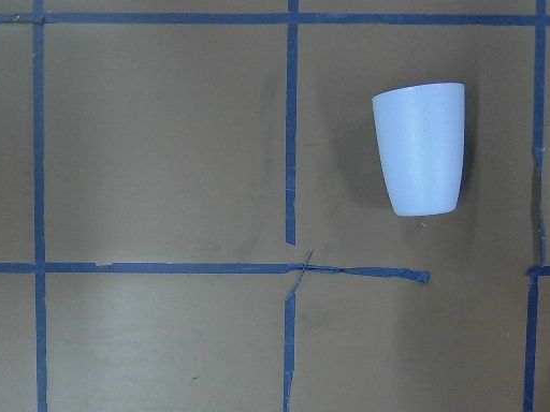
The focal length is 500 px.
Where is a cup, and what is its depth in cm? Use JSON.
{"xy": [419, 118], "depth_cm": 41.4}
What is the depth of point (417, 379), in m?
0.488
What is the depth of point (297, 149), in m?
0.481
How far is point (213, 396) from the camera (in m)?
0.490
